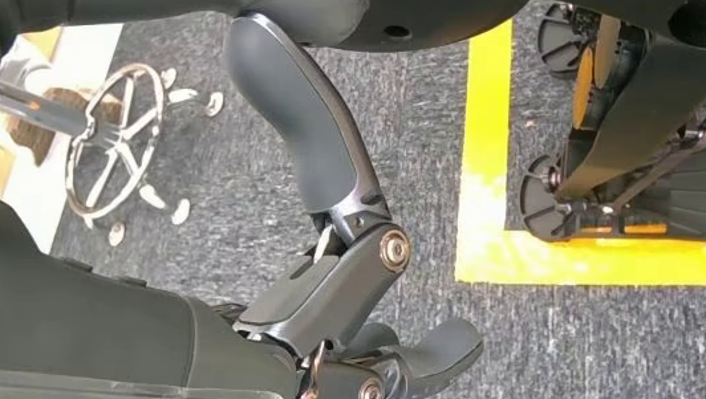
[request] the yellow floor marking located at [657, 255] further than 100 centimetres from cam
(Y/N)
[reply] N
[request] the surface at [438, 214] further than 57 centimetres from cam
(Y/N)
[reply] Y
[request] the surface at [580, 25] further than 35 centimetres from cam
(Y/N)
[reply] Y
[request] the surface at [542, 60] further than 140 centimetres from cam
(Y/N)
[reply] N
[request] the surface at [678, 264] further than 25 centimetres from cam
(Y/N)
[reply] Y
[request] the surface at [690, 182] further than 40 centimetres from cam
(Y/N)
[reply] Y
